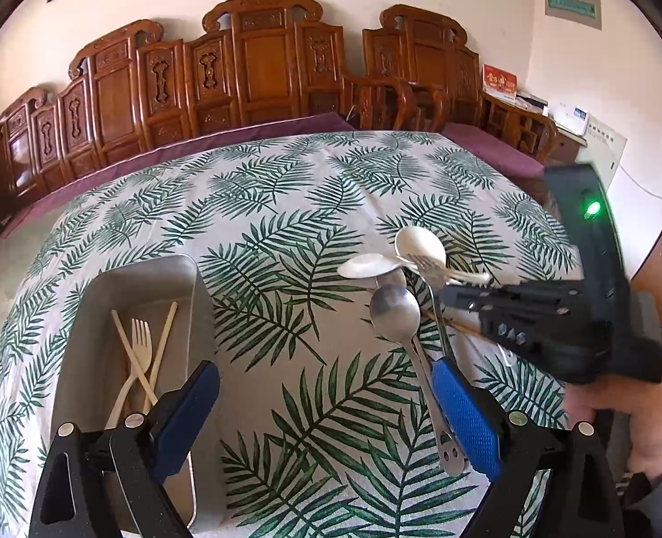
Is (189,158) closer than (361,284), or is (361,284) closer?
(361,284)

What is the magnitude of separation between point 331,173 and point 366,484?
16.14 inches

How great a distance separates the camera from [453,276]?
0.247 m

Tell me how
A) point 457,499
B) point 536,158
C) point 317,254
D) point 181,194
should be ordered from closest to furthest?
1. point 457,499
2. point 317,254
3. point 181,194
4. point 536,158

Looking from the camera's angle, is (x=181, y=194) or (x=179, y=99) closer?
(x=181, y=194)

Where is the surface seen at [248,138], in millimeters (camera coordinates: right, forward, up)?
(-295, 899, 479)

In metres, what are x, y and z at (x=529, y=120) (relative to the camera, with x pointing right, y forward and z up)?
(0.936, 0.924, 0.717)

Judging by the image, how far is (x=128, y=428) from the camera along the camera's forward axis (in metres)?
0.059

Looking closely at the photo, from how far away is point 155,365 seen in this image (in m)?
0.182

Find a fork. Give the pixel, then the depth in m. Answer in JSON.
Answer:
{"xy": [140, 339], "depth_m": 0.184}

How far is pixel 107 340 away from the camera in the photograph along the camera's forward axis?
189 millimetres

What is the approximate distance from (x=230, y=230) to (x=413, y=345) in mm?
240

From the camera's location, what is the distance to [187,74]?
84.5 centimetres

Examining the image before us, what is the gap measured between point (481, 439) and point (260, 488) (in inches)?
5.61

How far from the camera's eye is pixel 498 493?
4.0cm

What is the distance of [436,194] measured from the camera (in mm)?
390

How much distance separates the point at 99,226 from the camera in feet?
1.114

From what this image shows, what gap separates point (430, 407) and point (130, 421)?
0.184 m
